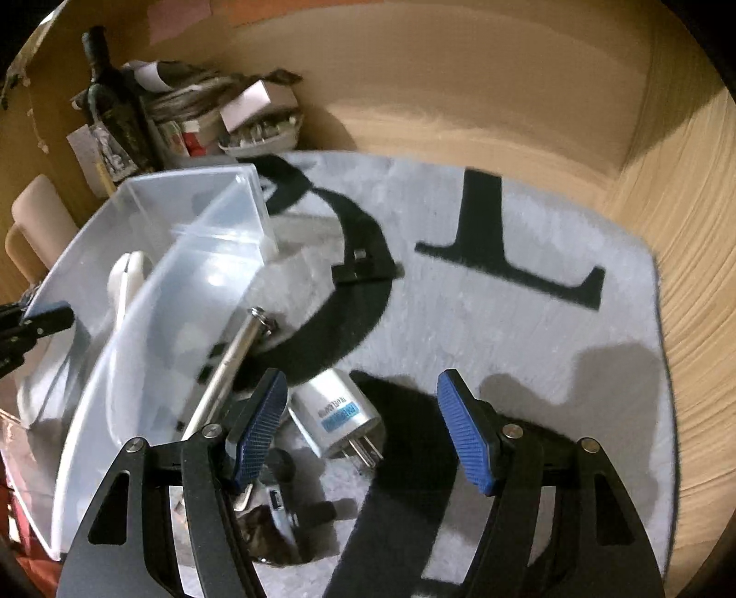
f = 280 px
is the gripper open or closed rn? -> It's open, with a clear gap between the two fingers.
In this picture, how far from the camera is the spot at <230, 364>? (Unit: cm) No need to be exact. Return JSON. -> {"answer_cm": 15}
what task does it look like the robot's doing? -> It looks like it's about to pick up a small item from the cloth, maybe to put it in the bin, but one frame can't confirm that.
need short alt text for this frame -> A gripper with blue pads reaches over a grey cloth with black lettering, near a silver plug adapter and a clear plastic bin.
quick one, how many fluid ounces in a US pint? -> There are 16 US fluid ounces in a US pint.
